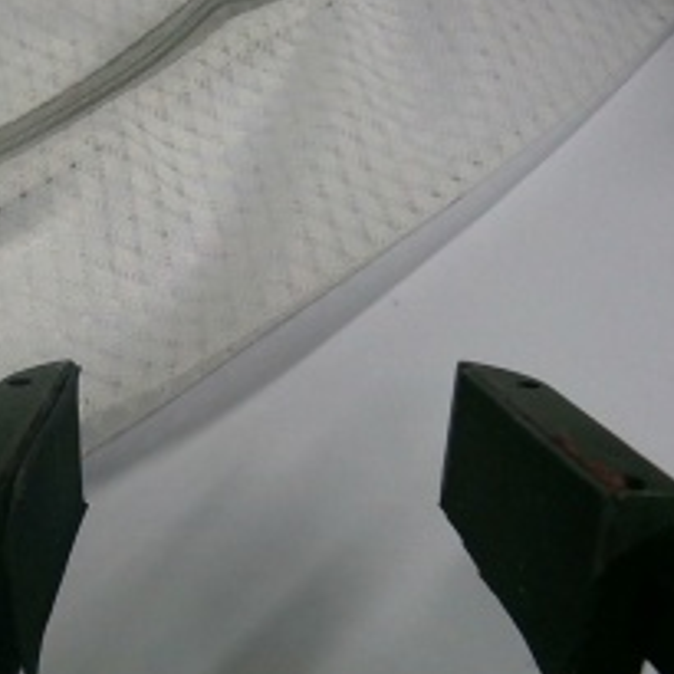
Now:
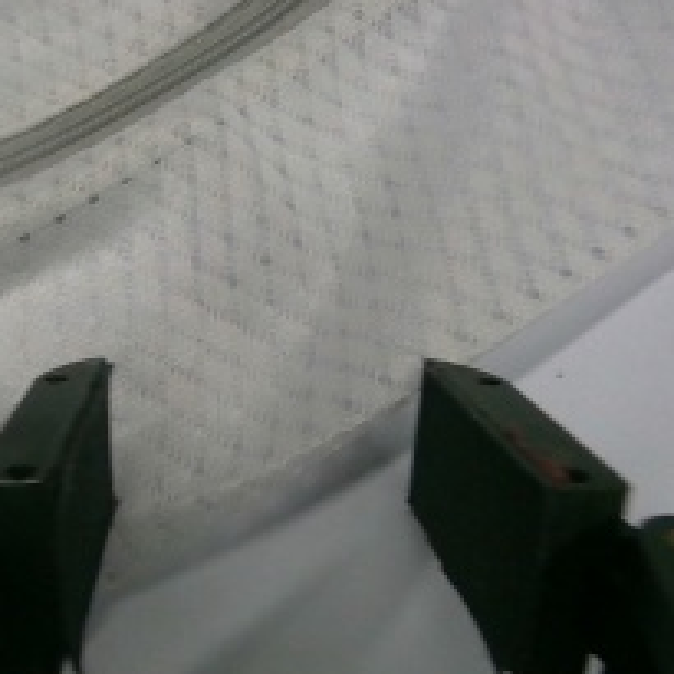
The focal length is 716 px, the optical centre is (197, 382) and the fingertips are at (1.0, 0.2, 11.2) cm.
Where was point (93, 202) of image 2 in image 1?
[23, 197]
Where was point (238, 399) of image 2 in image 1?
[149, 339]
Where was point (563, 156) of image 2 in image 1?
[385, 143]
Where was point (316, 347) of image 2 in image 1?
[206, 289]
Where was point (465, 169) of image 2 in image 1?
[314, 155]
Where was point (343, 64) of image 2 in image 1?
[217, 87]
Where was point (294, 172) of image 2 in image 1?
[183, 168]
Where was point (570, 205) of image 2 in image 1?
[392, 177]
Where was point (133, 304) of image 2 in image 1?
[60, 275]
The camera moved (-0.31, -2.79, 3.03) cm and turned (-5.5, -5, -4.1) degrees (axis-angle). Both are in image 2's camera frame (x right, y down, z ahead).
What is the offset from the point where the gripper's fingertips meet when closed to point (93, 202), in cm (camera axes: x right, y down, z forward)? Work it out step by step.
In image 1: (23, 197)
Lens distortion: small
With the camera's turn undone = (23, 197) rotated by (5.5, 5, 4.1) degrees = (100, 115)
Parallax in y = 115 − 202 = -87 px
Pixels from centre = 115 − 382 = -267 px
Depth = (focal length × move down − pixels from centre × move ahead) / parallax = (716 × (-2.79) − (-267) × 3.03) / (-87) = (-1997.64 − (-809.01)) / (-87) = -1188.63 / (-87) = 13.7 cm
Right of the camera = (x − centre x) × depth / focal length = (93 − 197) × 13.7 / 716 = -2.0 cm
Down from the camera = (y − centre y) × depth / focal length = (202 − 382) × 13.7 / 716 = -3.4 cm
Offset = (right, down, depth) − fingertips = (-2.0, -3.4, 13.7) − (1.0, 0.2, 11.2) = (-3.0, -3.6, 2.5) cm
Between the fingers? no
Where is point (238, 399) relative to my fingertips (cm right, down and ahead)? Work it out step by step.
In image 1: (149, 339)
Lens distortion: small
With the camera's turn undone = (149, 339) rotated by (5.5, 5, 4.1) degrees = (217, 268)
Parallax in y = 268 − 399 = -131 px
Pixels from centre = 268 − 382 = -114 px
Depth = (focal length × move down − pixels from centre × move ahead) / parallax = (716 × (-2.79) − (-114) × 3.03) / (-131) = (-1997.64 − (-345.42)) / (-131) = -1652.22 / (-131) = 12.6 cm
Right of the camera = (x − centre x) × depth / focal length = (238 − 197) × 12.6 / 716 = 0.7 cm
Down from the camera = (y − centre y) × depth / focal length = (399 − 382) × 12.6 / 716 = 0.3 cm
Offset = (right, down, depth) − fingertips = (0.7, 0.3, 12.6) − (1.0, 0.2, 11.2) = (-0.3, 0.1, 1.4) cm
Between the fingers? maybe
